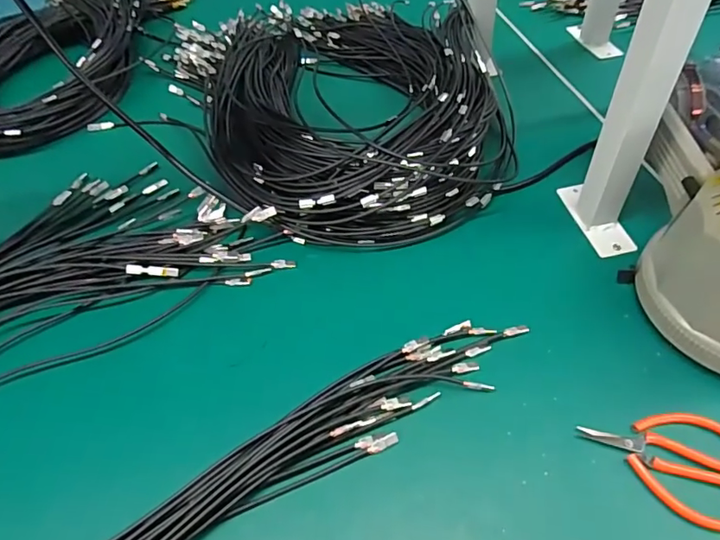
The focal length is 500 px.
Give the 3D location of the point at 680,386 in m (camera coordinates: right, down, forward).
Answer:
(0.254, 0.092, 0.389)

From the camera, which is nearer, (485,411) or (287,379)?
(485,411)

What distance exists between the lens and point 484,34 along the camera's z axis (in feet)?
2.12

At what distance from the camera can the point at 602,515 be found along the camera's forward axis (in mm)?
346

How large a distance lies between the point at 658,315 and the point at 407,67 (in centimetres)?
43.1

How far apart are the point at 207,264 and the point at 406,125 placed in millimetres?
244

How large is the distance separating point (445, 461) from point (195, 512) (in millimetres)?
178

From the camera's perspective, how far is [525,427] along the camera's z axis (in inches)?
15.11

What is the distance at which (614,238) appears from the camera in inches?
18.92

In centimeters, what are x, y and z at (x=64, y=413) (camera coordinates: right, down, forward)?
(-25.6, 12.4, 46.1)

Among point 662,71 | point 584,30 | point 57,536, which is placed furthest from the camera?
point 584,30

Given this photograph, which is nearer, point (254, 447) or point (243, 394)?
point (254, 447)

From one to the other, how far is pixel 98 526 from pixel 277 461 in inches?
7.61

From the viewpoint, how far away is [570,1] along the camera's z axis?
2.512 feet

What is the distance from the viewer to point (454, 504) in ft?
1.17

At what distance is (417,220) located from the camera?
1.658ft

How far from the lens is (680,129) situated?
0.42 metres

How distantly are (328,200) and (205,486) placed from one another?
0.834ft

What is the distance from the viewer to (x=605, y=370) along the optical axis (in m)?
0.41

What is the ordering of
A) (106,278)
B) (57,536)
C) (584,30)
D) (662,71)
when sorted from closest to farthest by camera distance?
(662,71) → (57,536) → (106,278) → (584,30)

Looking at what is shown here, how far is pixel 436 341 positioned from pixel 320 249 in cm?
16.3

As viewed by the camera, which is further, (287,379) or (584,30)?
(584,30)

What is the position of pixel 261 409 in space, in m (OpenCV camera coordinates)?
(-0.090, 0.129, 0.479)
